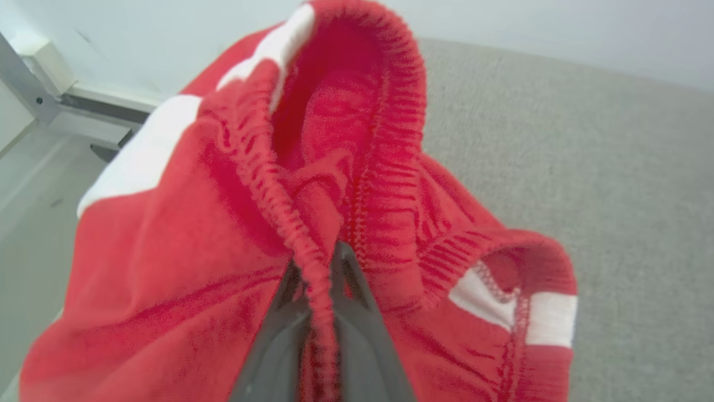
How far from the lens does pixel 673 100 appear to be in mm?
264

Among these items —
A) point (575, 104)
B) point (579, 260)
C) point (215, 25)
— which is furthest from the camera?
point (215, 25)

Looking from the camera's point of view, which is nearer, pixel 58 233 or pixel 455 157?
pixel 455 157

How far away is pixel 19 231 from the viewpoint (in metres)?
0.602

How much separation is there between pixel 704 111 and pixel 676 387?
0.211 meters

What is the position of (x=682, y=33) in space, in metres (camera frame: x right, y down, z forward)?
(0.274, -0.141, 0.338)

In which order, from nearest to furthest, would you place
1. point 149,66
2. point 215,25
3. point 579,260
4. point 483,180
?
point 579,260
point 483,180
point 215,25
point 149,66

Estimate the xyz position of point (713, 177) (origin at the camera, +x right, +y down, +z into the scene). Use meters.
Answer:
(0.202, -0.013, 0.221)

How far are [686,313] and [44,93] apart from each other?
905 millimetres

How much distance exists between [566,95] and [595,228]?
4.70 inches

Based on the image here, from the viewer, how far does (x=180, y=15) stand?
47.6 cm

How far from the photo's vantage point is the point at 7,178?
60.9 cm

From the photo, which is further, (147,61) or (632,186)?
(147,61)

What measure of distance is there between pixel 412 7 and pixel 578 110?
0.208 m

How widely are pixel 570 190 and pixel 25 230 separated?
0.835 m

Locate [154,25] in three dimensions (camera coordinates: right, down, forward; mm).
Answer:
(-279, -243, 498)

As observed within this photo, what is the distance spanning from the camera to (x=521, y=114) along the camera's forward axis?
0.253 metres

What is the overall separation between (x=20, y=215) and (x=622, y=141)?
35.30 inches

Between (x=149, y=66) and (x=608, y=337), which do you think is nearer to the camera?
(x=608, y=337)

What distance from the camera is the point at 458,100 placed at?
0.837 feet

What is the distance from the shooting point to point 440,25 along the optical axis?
1.299 feet

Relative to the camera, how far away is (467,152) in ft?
0.737

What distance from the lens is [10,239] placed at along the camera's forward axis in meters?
0.591
